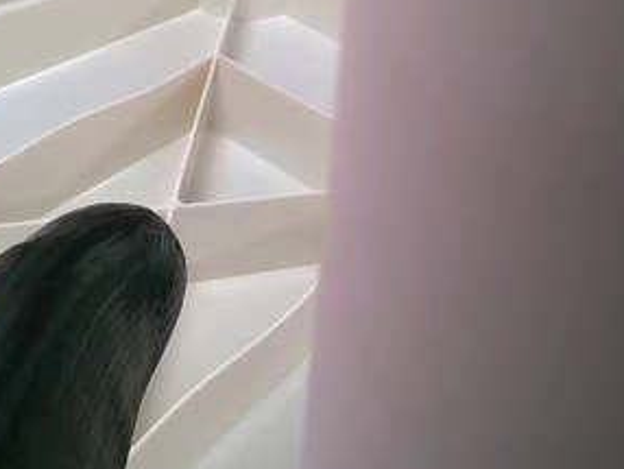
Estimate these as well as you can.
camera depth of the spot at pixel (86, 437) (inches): 2.9
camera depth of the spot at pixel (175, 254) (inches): 4.0
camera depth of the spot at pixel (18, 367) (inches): 2.7
